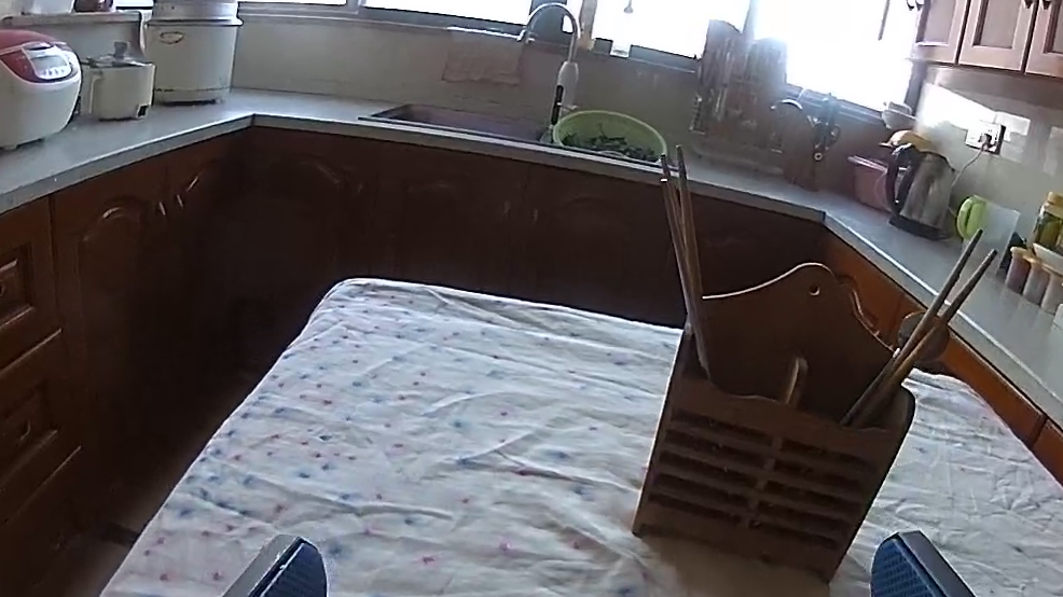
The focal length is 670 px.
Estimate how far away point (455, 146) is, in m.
1.46
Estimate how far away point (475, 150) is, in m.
1.46
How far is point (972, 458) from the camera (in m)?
0.60
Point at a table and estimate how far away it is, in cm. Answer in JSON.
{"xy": [453, 503], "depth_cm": 41.1}
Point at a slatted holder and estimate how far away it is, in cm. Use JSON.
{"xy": [771, 471], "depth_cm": 38.7}
